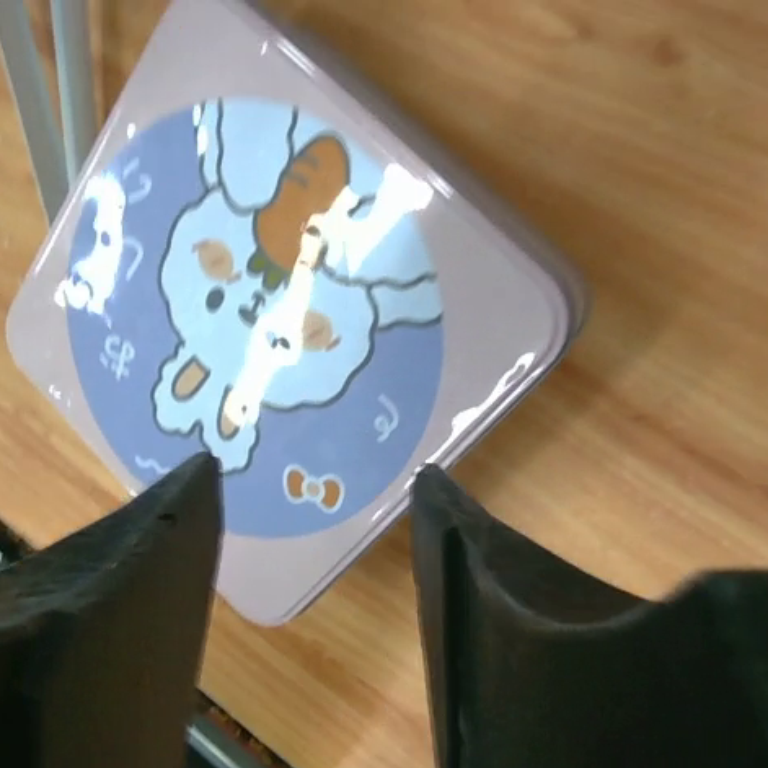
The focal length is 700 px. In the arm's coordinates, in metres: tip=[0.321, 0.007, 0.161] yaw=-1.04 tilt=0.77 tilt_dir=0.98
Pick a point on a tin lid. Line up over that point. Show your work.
Tin lid: at (294, 308)
Where the gripper would land: (434, 390)
Error right in the picture ~ -0.053 m
Error up in the picture ~ 0.025 m
Picture right, in the arm's axes = (cos(yaw), sin(yaw)) = (cos(-1.04), sin(-1.04)) = (0.506, -0.862)
Picture up, in the arm's axes = (-sin(yaw), cos(yaw)) = (0.862, 0.506)
Move = error right * picture right + error up * picture up = -0.053 * (0.506, -0.862) + 0.025 * (0.862, 0.506) = (-0.005, 0.058) m
New position = tip + move = (0.321, 0.007) + (-0.005, 0.058) = (0.316, 0.065) m
Distance to move = sqrt((-0.005)**2 + 0.058**2) = 0.058 m
Lined up to begin with (within 0.02 m)? 0.058 >= 0.02, so no
